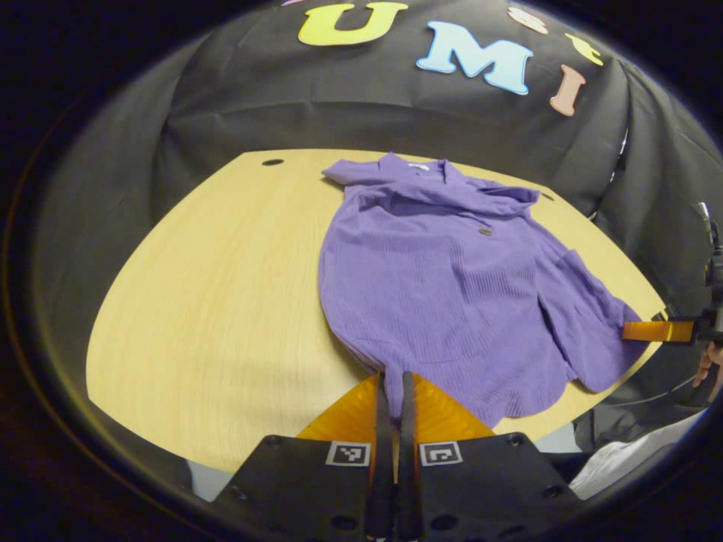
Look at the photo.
**What's nearer the camera in this picture, the spot at pixel column 434, row 439 or the spot at pixel column 562, row 312?**
spot at pixel column 434, row 439

**What's nearer the camera in this picture, the spot at pixel column 262, row 381 or the spot at pixel column 252, row 421?**
spot at pixel column 252, row 421

**What's nearer the camera in this picture, the spot at pixel column 265, row 319 or the spot at pixel column 273, row 140?**
spot at pixel column 265, row 319

